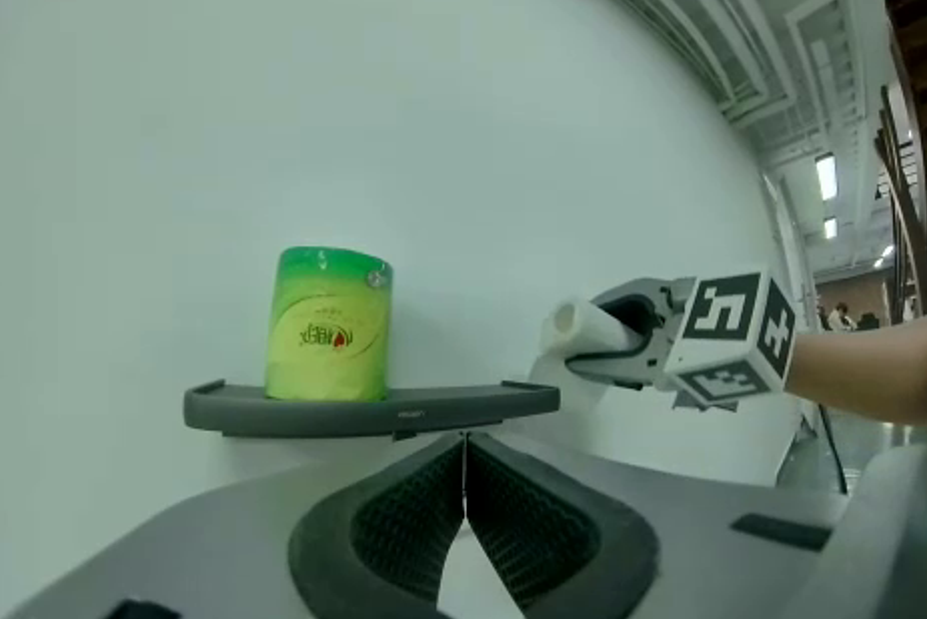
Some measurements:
What does the green roll @ (329,319) measure across, in cm? Roughly is fine. Return JSON.
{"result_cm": 8}

What is the distance between the camera and the green roll @ (329,319), in cm? Roughly is fine. Return JSON.
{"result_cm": 19}

